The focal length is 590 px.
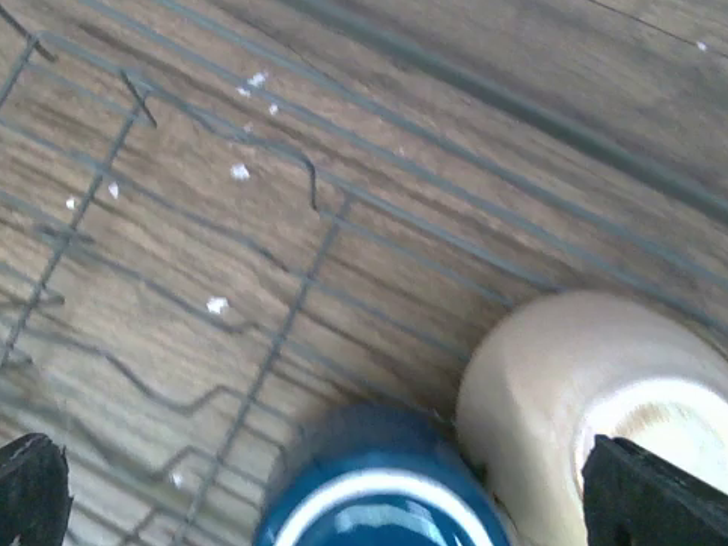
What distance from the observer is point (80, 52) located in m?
0.287

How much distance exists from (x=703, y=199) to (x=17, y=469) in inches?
12.34

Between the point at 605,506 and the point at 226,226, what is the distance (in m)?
0.227

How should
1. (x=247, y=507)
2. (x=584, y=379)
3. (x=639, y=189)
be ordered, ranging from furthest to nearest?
(x=639, y=189)
(x=247, y=507)
(x=584, y=379)

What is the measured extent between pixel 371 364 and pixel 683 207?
6.72 inches

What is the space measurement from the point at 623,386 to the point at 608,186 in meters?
0.126

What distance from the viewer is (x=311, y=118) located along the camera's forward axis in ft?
0.955

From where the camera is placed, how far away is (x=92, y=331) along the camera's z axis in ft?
0.913

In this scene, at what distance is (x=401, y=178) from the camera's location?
0.291 metres

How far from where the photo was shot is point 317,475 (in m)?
0.178

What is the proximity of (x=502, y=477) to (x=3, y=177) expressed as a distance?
270 millimetres

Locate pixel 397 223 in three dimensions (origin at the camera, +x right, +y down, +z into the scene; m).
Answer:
(0.016, -0.024, 0.290)

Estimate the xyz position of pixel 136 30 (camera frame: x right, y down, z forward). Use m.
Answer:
(-0.117, -0.124, 0.290)

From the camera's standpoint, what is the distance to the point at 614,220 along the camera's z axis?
11.65 inches

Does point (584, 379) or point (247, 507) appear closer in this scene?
point (584, 379)

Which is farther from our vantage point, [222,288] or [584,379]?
[222,288]

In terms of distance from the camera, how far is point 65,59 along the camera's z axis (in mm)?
287

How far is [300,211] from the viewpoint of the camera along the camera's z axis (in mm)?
288

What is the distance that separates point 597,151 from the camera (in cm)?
29.7

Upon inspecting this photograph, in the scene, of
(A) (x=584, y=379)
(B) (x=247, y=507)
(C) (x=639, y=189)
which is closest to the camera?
(A) (x=584, y=379)

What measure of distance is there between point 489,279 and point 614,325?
73 mm

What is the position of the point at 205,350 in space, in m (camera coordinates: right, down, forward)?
(-0.077, 0.038, 0.281)

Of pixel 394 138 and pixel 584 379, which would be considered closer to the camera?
pixel 584 379
